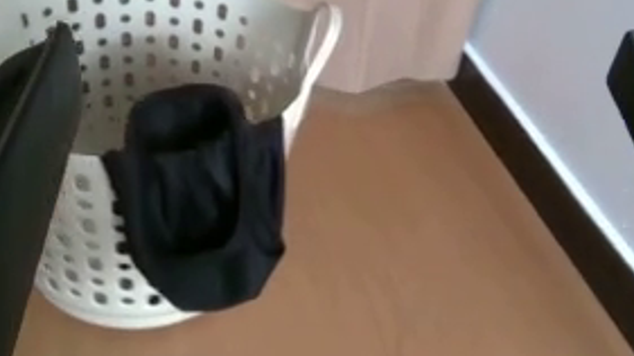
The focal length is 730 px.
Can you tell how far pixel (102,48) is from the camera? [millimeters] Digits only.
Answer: 1009
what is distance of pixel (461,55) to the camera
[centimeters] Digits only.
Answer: 132.1
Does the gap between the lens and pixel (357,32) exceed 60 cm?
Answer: Yep.
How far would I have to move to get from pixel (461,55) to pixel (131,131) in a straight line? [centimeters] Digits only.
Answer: 78.2
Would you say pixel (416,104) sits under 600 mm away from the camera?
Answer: Nope.
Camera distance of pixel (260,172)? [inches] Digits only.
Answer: 27.3
